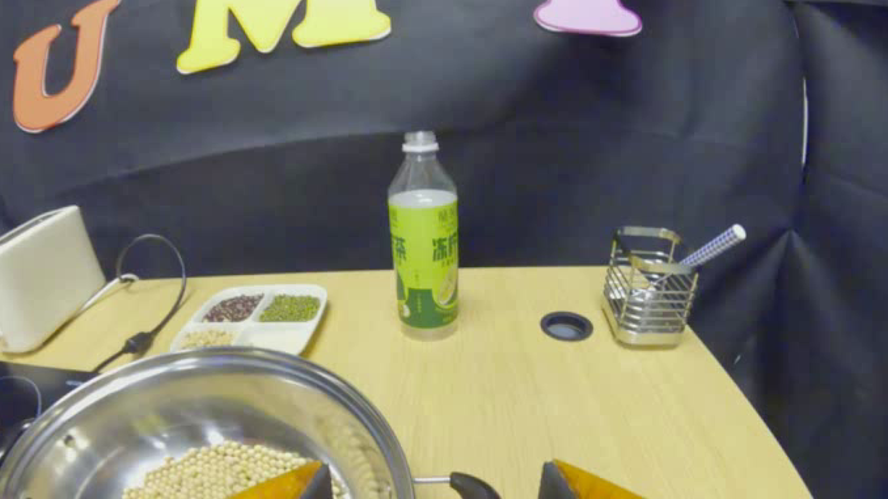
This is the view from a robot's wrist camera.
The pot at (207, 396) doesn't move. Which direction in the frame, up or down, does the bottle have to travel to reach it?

down

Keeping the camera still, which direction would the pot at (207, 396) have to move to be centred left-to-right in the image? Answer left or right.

right

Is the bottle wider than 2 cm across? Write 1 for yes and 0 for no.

1

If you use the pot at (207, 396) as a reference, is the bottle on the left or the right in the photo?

right

